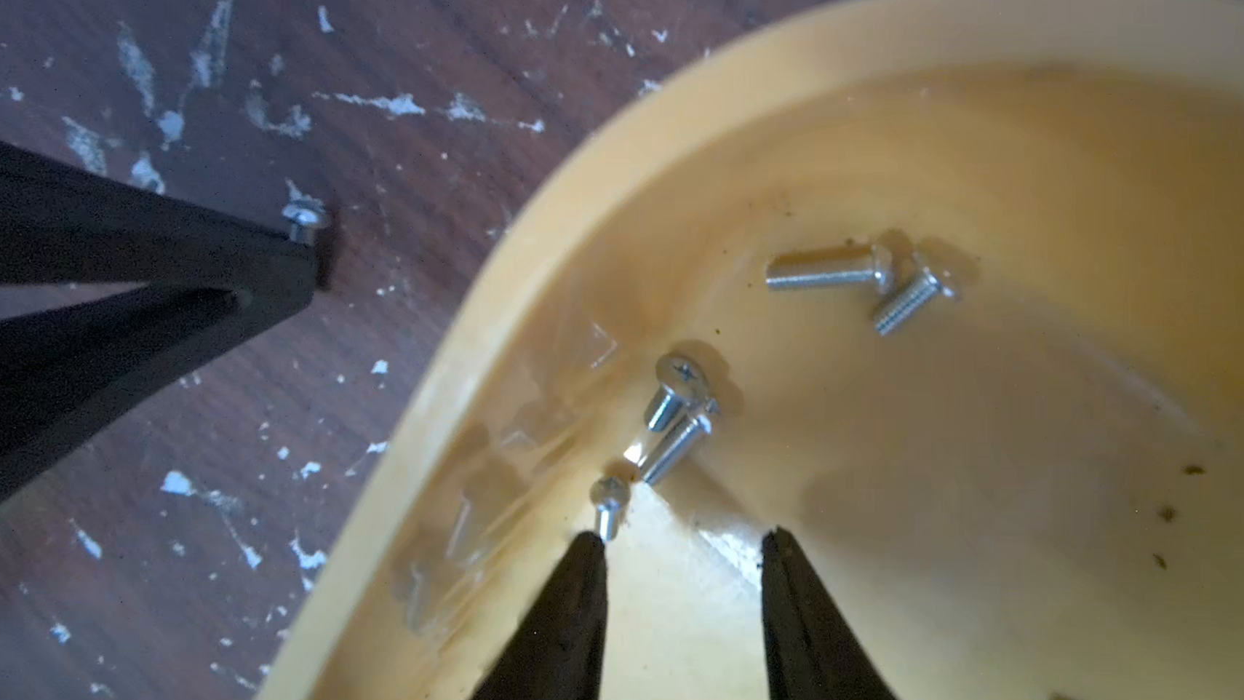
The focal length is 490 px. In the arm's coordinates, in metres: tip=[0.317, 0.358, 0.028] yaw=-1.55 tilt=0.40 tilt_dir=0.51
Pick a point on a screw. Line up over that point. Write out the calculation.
Screw: pixel (866, 265)
Going straight down, the gripper lands at: (693, 515)
Offset right in the picture ≈ 0.035 m
Offset up in the picture ≈ 0.055 m
Picture right, in the arm's axes = (cos(yaw), sin(yaw)) = (cos(-1.55), sin(-1.55)) = (0.021, -1.000)
Picture up, in the arm's axes = (-sin(yaw), cos(yaw)) = (1.000, 0.021)
Move = offset right × picture right + offset up × picture up = 0.035 × (0.021, -1.000) + 0.055 × (1.000, 0.021) = (0.056, -0.034) m
Target = tip + move = (0.317, 0.358) + (0.056, -0.034) = (0.373, 0.324) m
Distance to move = √(0.056² + (-0.034)²) = 0.066 m
Lined up before the move (within 0.02 m)? 0.066 ≥ 0.02, so no
